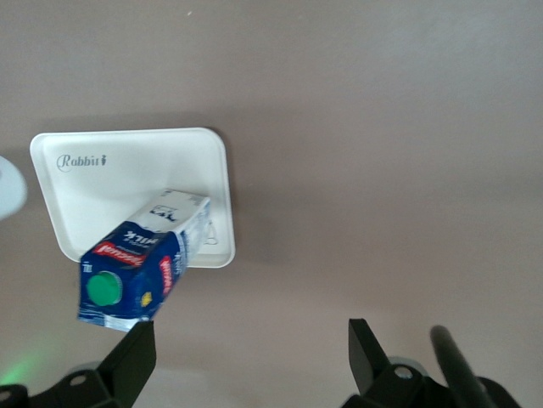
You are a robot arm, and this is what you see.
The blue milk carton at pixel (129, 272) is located 204 millimetres from the end effector's fingertips.
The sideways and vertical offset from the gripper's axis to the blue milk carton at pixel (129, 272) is 129 millimetres to the left and 24 millimetres down.
